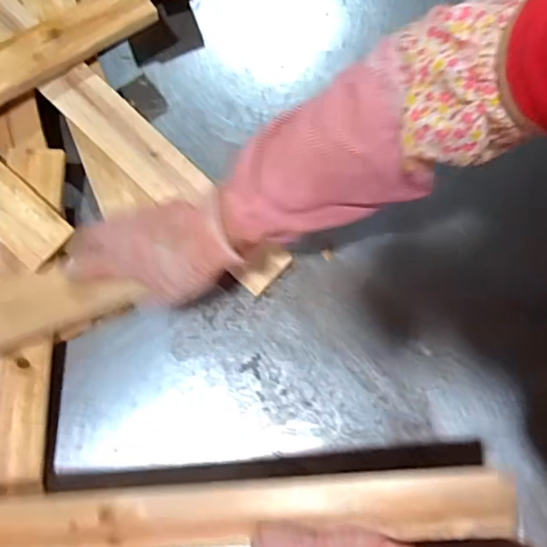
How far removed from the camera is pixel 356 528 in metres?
0.40

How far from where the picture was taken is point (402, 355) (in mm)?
561

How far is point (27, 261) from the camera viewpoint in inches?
20.47

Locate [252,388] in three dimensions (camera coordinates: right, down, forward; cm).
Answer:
(-2.4, 12.1, 55.8)

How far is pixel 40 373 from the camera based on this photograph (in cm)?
52.6

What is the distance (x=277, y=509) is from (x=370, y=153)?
0.882 feet

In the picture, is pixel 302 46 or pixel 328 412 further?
pixel 302 46

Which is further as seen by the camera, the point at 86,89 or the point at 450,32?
the point at 86,89

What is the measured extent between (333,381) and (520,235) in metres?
0.25

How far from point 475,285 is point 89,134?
454 millimetres

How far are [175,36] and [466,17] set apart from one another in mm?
467

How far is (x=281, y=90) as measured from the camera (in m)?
0.65

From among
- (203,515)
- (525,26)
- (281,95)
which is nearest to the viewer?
(525,26)

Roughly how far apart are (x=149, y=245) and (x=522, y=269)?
38.8 cm

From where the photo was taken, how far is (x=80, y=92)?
57.7 centimetres

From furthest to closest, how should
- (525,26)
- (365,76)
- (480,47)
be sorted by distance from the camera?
(365,76)
(480,47)
(525,26)

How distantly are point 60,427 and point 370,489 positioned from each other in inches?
13.05

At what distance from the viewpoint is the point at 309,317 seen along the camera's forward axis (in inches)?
22.60

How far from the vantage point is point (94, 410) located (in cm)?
55.3

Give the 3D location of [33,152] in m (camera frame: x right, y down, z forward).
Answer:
(-0.266, -0.134, 0.563)

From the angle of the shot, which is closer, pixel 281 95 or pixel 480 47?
pixel 480 47

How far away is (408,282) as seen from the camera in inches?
22.79

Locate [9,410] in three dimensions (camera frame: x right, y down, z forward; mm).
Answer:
(-260, 134, 510)
